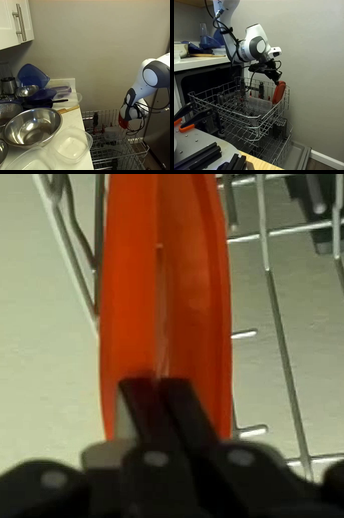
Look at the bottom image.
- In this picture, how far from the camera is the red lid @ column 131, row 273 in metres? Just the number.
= 0.180
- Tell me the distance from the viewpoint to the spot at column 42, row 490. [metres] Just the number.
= 0.114
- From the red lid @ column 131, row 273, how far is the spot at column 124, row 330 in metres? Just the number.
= 0.015
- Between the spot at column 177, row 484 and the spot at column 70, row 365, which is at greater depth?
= spot at column 70, row 365
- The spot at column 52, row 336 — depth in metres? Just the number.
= 0.642
